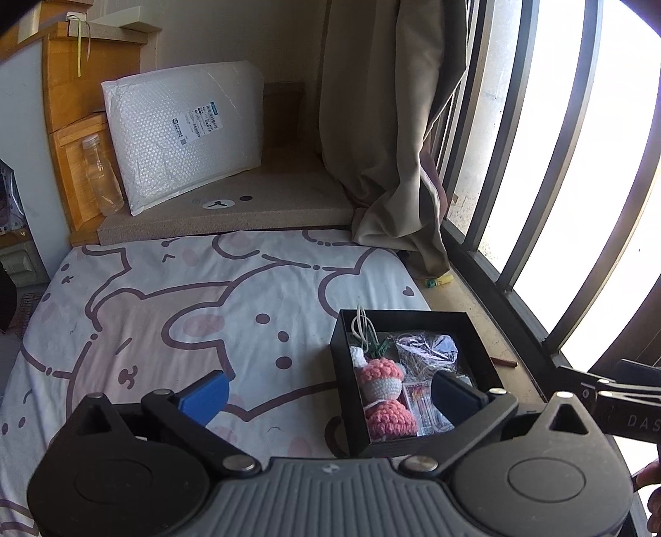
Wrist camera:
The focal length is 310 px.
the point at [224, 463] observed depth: 6 cm
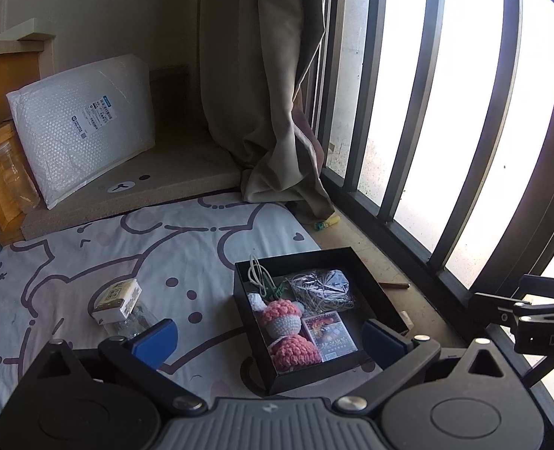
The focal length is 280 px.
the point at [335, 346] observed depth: 35 cm
